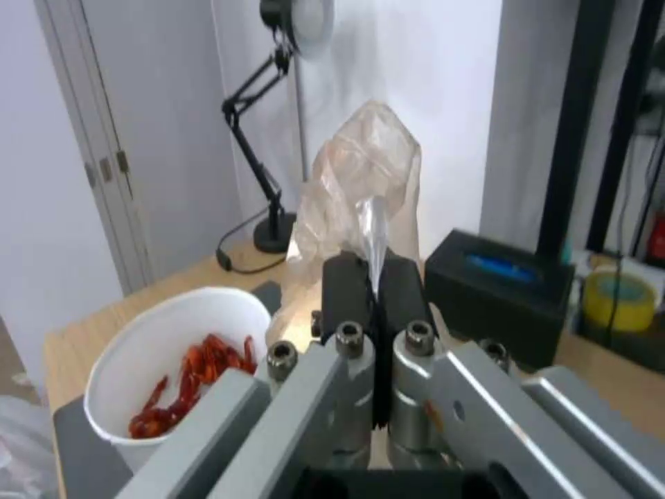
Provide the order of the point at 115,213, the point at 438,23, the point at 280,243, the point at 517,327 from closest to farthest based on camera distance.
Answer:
the point at 517,327
the point at 438,23
the point at 280,243
the point at 115,213

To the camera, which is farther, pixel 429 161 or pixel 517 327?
pixel 429 161

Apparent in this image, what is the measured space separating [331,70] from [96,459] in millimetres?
745

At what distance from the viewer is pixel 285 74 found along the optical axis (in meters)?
0.712

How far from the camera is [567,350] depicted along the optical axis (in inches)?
21.25

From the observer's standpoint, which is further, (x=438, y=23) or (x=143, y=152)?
(x=143, y=152)

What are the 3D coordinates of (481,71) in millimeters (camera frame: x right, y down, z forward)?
(246, -228, 570)

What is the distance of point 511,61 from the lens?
0.579 m

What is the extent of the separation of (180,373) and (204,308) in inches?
3.27

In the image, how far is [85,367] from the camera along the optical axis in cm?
58.3

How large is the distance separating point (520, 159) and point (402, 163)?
2.193 feet

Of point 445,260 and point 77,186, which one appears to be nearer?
point 445,260

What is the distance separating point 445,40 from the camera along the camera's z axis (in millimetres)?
599

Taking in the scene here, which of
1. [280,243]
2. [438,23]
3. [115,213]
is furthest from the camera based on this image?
[115,213]

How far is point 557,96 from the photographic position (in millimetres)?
723

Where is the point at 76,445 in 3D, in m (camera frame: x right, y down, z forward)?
(-0.366, 0.207, 0.465)

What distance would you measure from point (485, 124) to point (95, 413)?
0.657 metres

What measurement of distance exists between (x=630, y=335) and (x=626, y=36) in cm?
61.7

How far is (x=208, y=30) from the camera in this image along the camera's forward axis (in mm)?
1079

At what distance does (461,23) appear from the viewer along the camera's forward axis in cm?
57.1

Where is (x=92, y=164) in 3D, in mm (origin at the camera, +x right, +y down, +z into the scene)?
(-693, -181, 942)

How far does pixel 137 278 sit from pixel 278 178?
515mm

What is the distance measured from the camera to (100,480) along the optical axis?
430 mm
